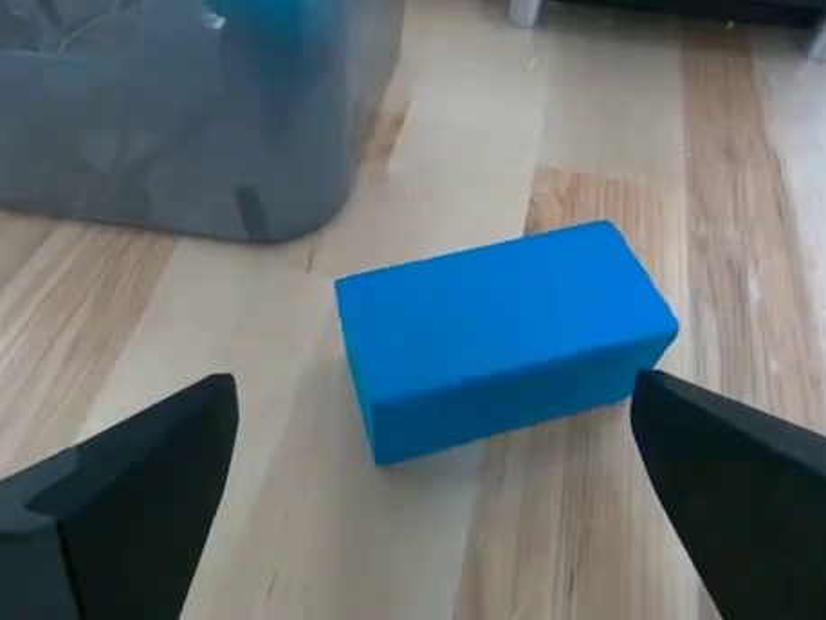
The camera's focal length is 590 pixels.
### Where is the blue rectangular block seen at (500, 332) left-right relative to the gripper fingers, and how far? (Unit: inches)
right 0.4 inches

